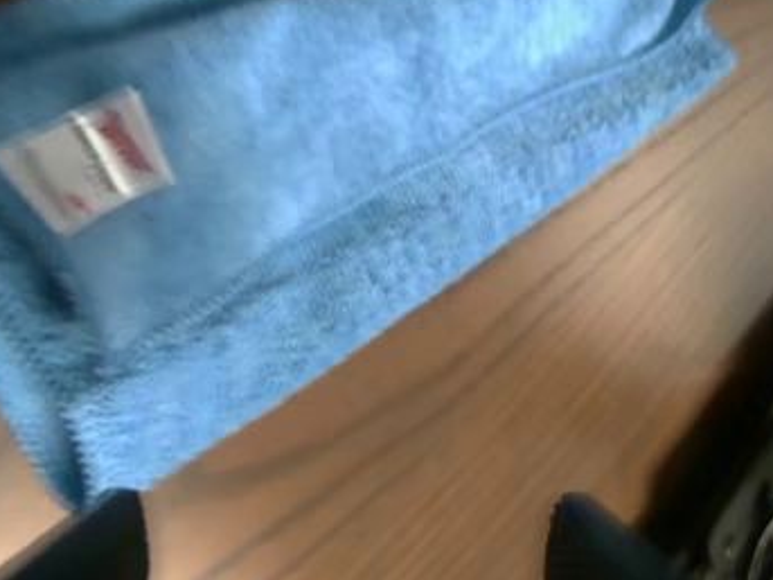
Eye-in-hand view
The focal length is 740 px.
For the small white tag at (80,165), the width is 21 mm.
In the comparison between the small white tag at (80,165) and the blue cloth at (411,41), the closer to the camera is the small white tag.
